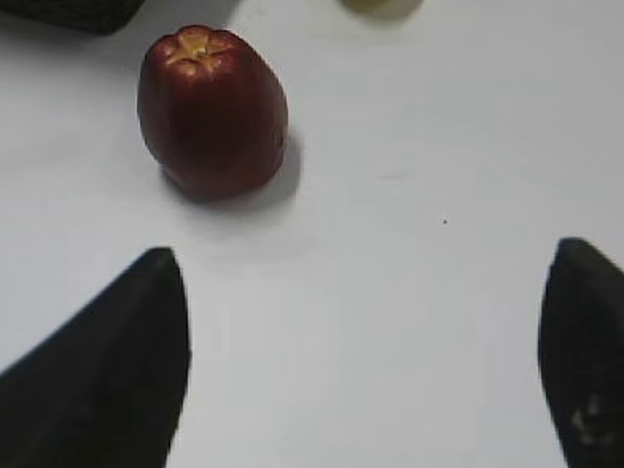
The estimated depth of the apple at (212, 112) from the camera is 37 cm.
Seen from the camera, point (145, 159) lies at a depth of 44 cm.
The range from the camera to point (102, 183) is 44 cm.
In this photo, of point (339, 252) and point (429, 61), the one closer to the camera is point (339, 252).
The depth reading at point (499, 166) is 42 cm.
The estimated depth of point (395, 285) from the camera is 39 cm.
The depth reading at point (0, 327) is 40 cm.
